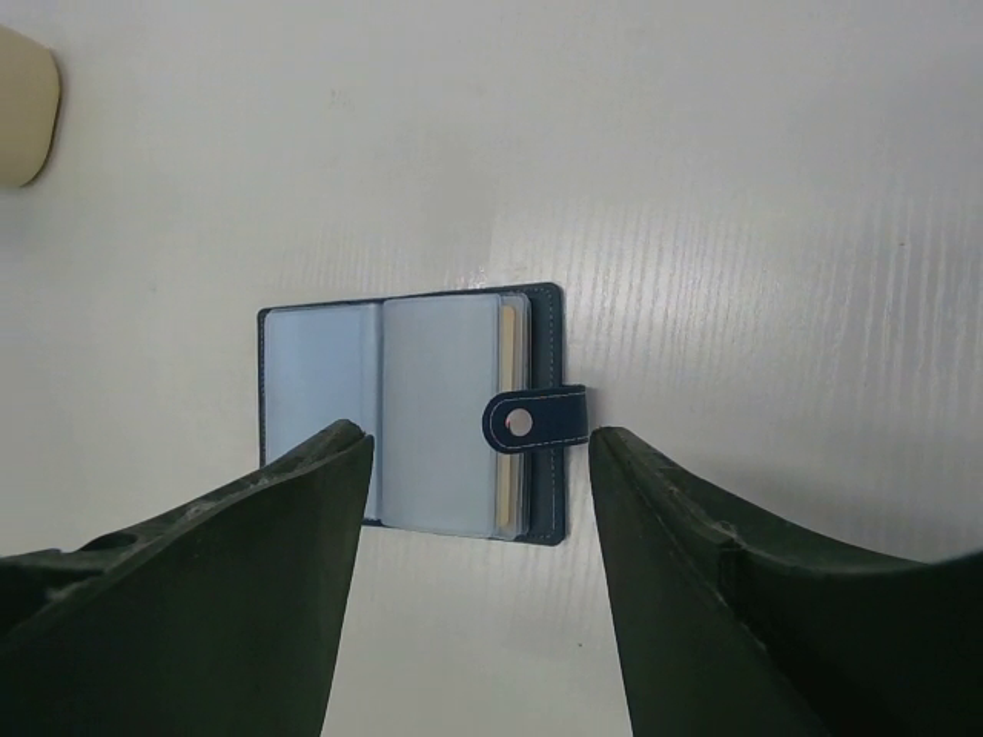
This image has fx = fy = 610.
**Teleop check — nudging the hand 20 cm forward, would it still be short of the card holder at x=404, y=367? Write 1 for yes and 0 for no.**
0

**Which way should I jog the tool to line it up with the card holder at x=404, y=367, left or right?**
left

